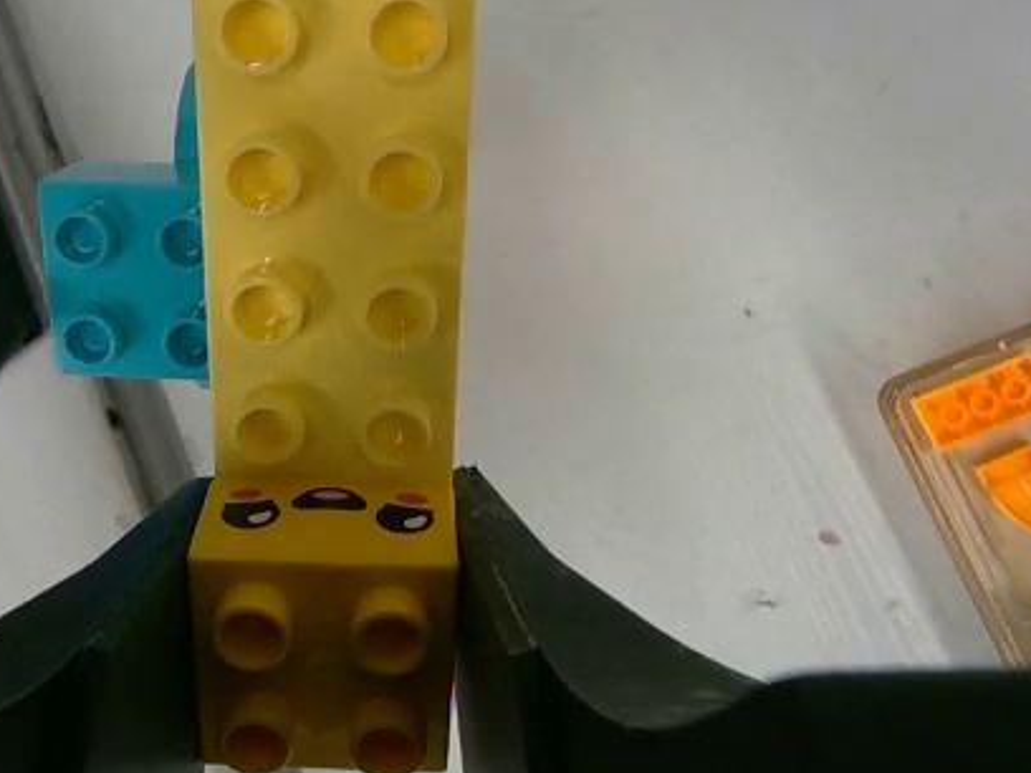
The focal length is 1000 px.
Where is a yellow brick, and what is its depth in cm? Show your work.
Location: (334, 61)
Opposite edges: (205, 218), (463, 221)
Size in the image = sqrt((463 - 205)**2 + (221 - 218)**2) = 258 px
True size ~ 3.2 cm
Depth = focal length * true size / size in the image = 1000 * 3.2 / 258 = 12.4 cm
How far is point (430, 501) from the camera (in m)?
0.129
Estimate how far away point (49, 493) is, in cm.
43.8
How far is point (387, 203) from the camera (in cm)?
12.2
